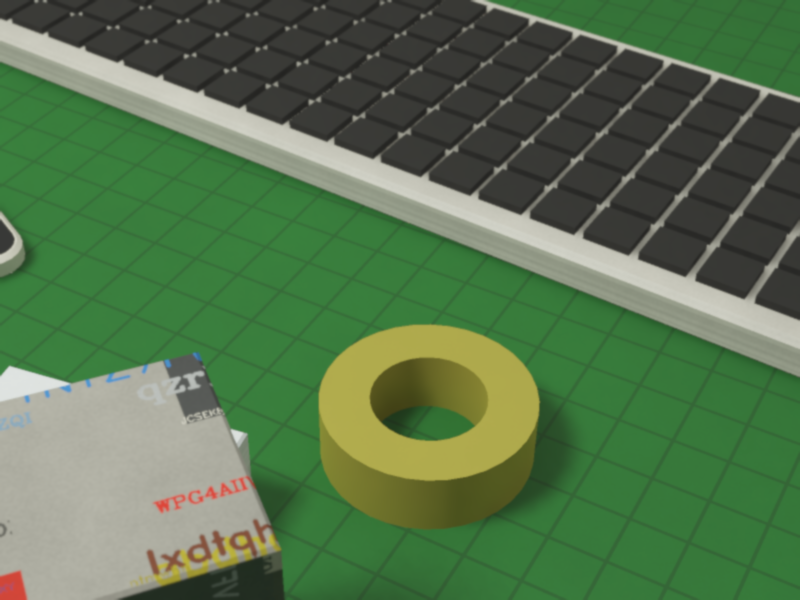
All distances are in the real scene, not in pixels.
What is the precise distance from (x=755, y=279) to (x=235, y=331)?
0.519 ft

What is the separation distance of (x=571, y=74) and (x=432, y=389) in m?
0.165

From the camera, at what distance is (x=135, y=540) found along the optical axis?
0.781 ft

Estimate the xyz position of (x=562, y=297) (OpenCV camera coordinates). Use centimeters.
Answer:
(5.1, -0.1, 42.5)

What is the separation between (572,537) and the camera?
0.352 meters

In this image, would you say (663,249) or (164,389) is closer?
(164,389)

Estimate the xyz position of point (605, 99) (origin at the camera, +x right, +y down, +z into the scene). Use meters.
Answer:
(0.074, -0.072, 0.485)

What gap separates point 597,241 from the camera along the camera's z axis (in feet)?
1.387

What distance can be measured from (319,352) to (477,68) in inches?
5.94

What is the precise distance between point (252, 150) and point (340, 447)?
158 millimetres

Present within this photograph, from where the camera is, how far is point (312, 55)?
503mm

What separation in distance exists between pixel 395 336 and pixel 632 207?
10.0cm

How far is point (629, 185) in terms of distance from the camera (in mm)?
443

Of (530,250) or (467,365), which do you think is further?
(530,250)

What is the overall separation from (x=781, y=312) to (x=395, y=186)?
131 millimetres

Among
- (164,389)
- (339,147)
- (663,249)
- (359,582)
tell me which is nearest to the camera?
(164,389)

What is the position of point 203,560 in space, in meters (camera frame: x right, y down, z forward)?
(-0.034, 0.045, 0.235)

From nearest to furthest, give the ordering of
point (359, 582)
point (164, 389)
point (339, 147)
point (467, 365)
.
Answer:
point (164, 389) → point (359, 582) → point (467, 365) → point (339, 147)

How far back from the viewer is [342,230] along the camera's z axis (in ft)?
1.477

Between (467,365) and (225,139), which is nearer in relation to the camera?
(467,365)

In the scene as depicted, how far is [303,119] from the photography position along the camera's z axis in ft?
1.542

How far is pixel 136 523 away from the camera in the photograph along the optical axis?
0.791ft

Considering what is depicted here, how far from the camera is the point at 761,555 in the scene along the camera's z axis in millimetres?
348
